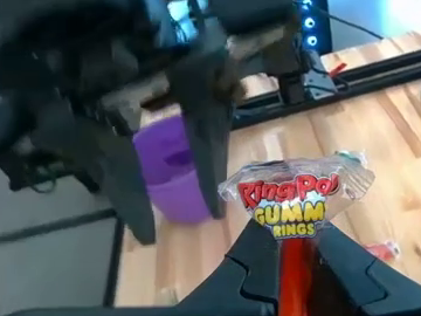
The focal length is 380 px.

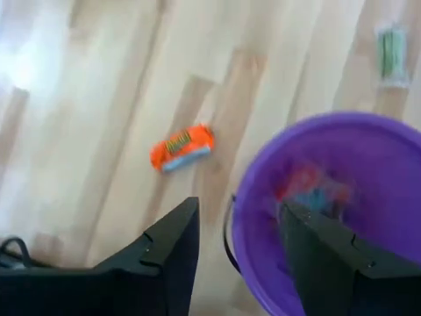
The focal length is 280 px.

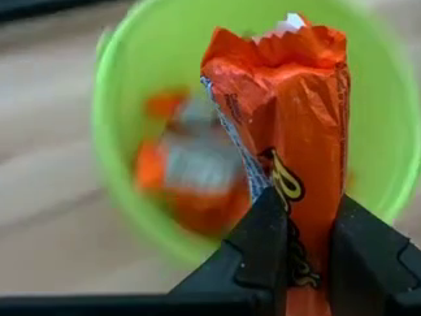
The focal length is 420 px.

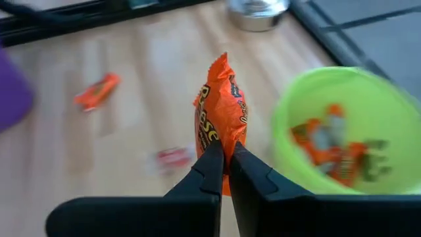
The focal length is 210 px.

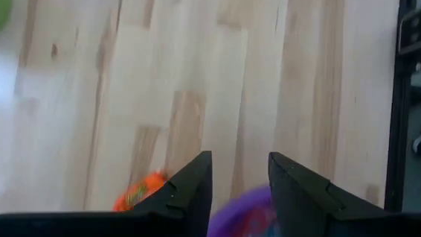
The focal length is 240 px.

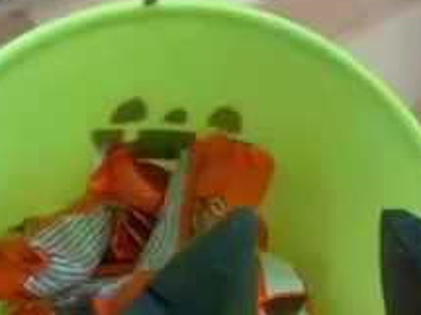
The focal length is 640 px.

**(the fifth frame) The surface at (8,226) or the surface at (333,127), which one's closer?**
The surface at (8,226)

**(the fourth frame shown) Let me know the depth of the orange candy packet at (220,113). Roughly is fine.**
11 cm

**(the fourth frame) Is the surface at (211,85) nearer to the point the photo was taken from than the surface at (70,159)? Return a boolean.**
True

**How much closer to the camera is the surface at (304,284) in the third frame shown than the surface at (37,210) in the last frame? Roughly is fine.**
12 cm

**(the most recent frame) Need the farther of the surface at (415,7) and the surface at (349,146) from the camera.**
The surface at (415,7)

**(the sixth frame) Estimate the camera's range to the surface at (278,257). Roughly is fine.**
25 cm

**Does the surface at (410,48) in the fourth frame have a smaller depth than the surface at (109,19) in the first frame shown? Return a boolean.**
False

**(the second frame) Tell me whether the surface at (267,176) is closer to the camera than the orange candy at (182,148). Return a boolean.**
True

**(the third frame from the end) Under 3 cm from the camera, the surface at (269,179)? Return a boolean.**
False

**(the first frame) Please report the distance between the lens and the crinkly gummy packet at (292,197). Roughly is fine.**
9 cm

